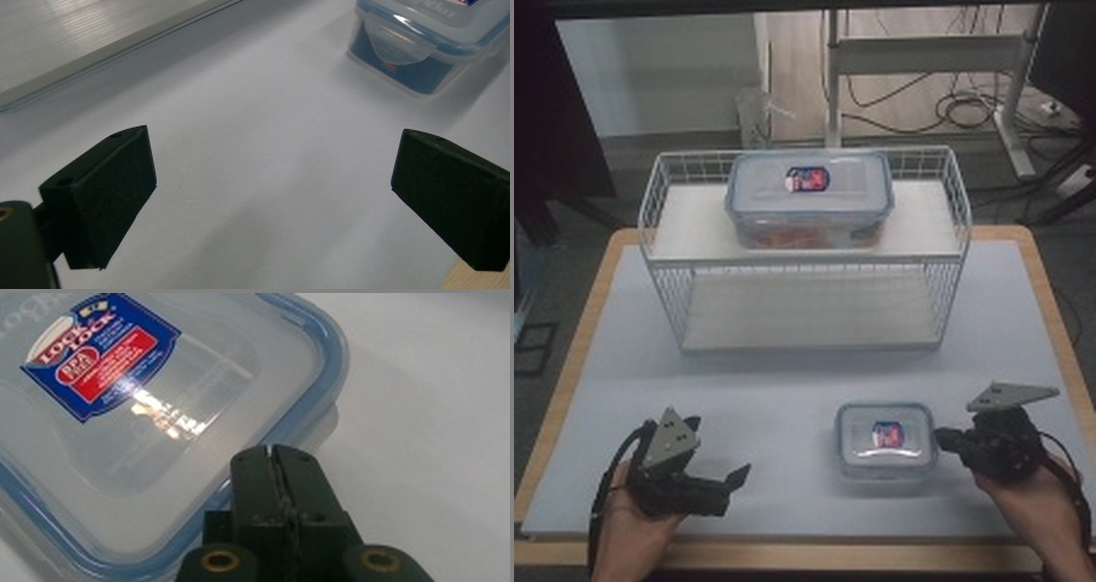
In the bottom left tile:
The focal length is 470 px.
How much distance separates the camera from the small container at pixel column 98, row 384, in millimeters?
~172 mm
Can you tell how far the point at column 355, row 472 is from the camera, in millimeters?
~162 mm
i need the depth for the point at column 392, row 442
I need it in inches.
~6.5 in
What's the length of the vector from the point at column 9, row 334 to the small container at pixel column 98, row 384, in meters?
~0.048 m
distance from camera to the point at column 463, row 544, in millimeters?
~147 mm
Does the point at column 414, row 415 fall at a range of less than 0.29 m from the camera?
yes
